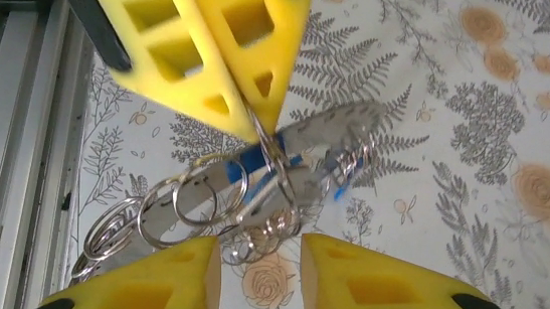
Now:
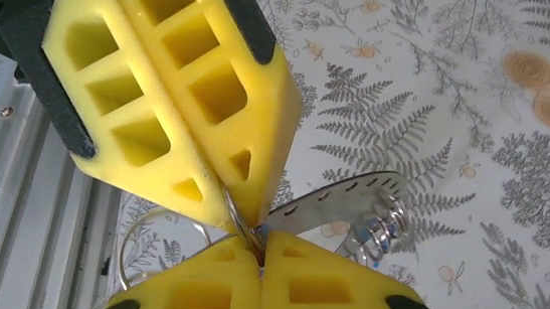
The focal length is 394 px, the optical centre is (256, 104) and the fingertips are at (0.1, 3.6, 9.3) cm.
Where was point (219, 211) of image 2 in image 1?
[243, 124]
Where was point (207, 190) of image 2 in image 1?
[234, 105]
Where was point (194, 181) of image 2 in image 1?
[223, 97]
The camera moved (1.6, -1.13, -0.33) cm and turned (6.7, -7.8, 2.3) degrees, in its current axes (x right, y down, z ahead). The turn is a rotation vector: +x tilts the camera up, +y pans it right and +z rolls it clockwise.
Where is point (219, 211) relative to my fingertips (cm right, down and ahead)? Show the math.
Match in image 1: (243, 124)
Lens distortion: small
With the camera's turn undone = (243, 124) rotated by (-6.7, 7.8, -2.3) degrees = (299, 170)
Parallax in x = 299 - 219 = 80 px
Pixels from centre = 299 - 256 = 43 px
Depth = (focal length * move right - pixels from centre * move ahead) / parallax = (394 * 1.6 - 43 * (-0.33)) / 80 = (630.4 - (-14.19)) / 80 = 644.59 / 80 = 8.1 cm
Right of the camera = (x - centre x) * depth / focal length = (219 - 256) * 8.1 / 394 = -0.8 cm
Down from the camera = (y - centre y) * depth / focal length = (211 - 104) * 8.1 / 394 = 2.2 cm
Offset = (right, down, depth) - fingertips = (-0.8, 2.2, 8.1) - (0.1, 3.6, 9.3) = (-0.9, -1.4, -1.2) cm
Between the fingers? maybe
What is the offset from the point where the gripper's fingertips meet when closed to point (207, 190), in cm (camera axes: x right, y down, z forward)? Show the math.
Match in image 1: (234, 105)
Lens distortion: small
With the camera's turn undone = (234, 105) rotated by (-6.7, 7.8, -2.3) degrees = (289, 151)
Parallax in x = 289 - 207 = 82 px
Pixels from centre = 289 - 256 = 33 px
Depth = (focal length * move right - pixels from centre * move ahead) / parallax = (394 * 1.6 - 33 * (-0.33)) / 82 = (630.4 - (-10.89)) / 82 = 641.29 / 82 = 7.8 cm
Right of the camera = (x - centre x) * depth / focal length = (207 - 256) * 7.8 / 394 = -1.0 cm
Down from the camera = (y - centre y) * depth / focal length = (190 - 104) * 7.8 / 394 = 1.7 cm
Offset = (right, down, depth) - fingertips = (-1.0, 1.7, 7.8) - (0.1, 3.6, 9.3) = (-1.1, -1.9, -1.5) cm
Between the fingers? no
